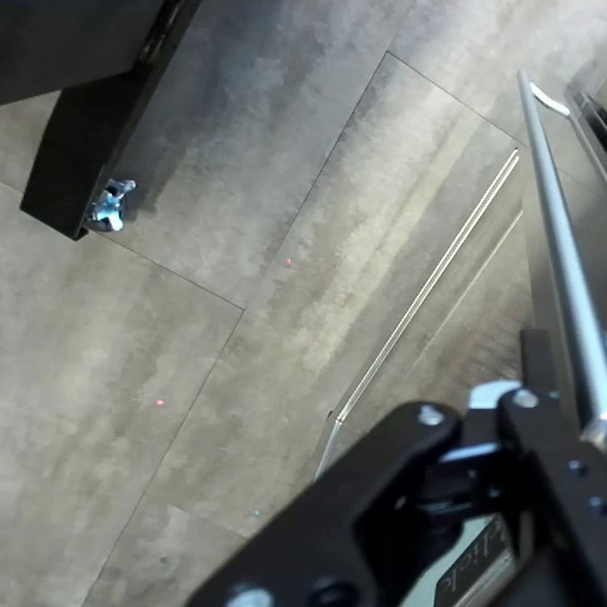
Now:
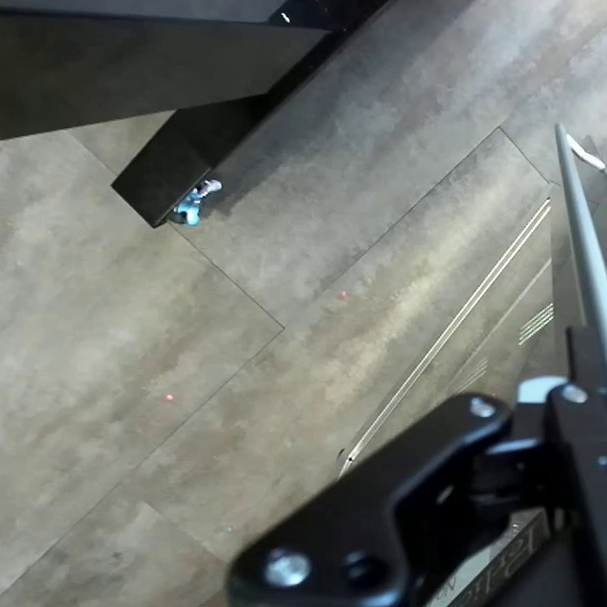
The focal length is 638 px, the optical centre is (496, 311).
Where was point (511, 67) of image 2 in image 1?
out of view
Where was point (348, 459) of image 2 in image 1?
[337, 421]
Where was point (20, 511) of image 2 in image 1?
[63, 541]
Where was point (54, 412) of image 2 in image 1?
[61, 443]
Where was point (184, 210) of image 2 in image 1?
[105, 217]
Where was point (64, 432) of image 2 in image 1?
[77, 459]
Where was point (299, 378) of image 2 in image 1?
[274, 354]
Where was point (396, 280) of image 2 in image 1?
[335, 235]
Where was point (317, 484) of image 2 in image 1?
[324, 451]
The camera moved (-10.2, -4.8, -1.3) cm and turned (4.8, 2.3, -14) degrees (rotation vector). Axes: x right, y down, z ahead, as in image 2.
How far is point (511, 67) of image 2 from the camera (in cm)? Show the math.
Same point in image 1: out of view, so can't triangulate
Depth by eye ≈ 83.9 cm
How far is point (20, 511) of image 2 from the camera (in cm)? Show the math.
Same point in image 1: (63, 541)
Lens distortion: small
Without the rotation = (63, 541) rotated by (-4.8, -2.3, 14) degrees = (-41, 488)
Disparity in x = -41 − 20 = -61 px
Pixels from centre = -41 − 496 = -537 px
Depth = (focal length × move right − pixels from centre × move ahead) / disparity = (638 × (-10.2) − (-537) × (-1.3)) / (-61) = (-6507.6 − 698.1) / (-61) = -7205.7 / (-61) = 118.1 cm
